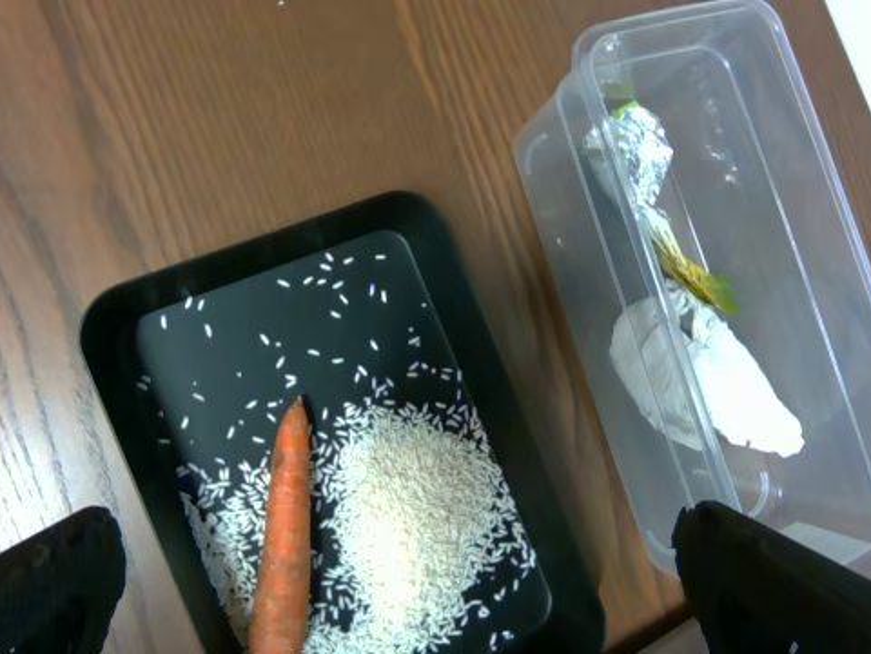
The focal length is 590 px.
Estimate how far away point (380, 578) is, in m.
0.317
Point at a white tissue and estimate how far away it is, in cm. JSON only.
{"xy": [752, 418], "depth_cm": 34.4}
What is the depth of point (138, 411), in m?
0.297
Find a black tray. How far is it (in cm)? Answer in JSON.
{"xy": [389, 226], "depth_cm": 33.5}
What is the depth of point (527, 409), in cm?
35.1
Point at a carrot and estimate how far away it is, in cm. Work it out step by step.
Position in the image: (285, 538)
Edges: (265, 524), (308, 528)
Apparent size = √((308 − 265)² + (528 − 524)²) = 43 px
True size ≈ 2.2 cm
Distance from the camera = focal length × true size / apparent size = 590 × 2.2 / 43 = 30.2 cm
